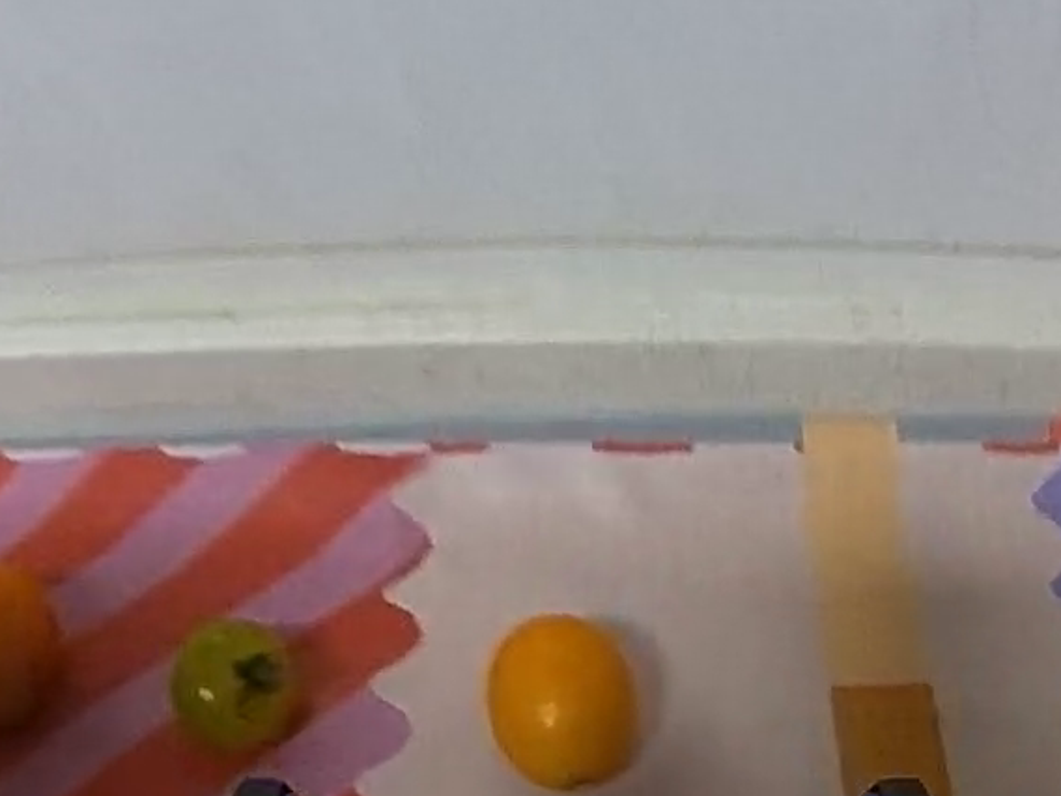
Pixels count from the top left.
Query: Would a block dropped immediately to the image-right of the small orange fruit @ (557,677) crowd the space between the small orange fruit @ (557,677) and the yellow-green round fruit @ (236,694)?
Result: no
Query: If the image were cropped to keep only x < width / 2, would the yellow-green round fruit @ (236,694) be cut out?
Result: no
